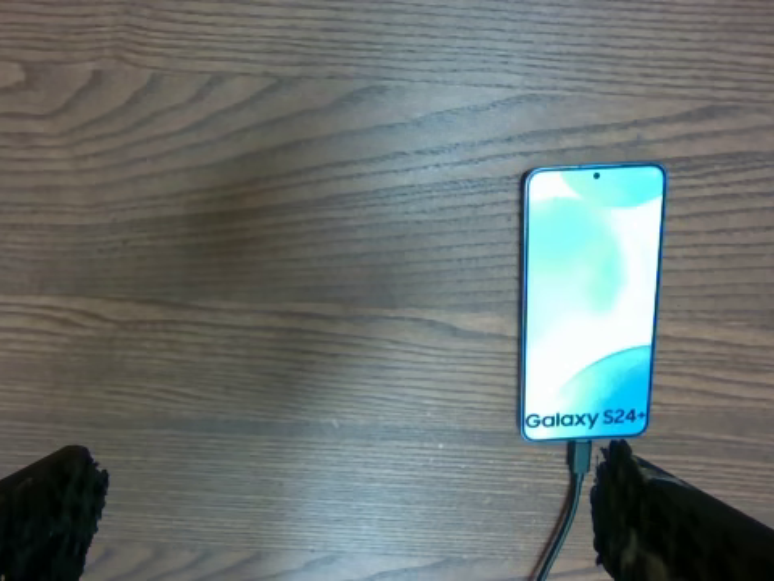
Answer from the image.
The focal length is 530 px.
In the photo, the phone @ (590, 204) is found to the right of the gripper.
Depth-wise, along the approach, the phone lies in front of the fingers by twenty centimetres.
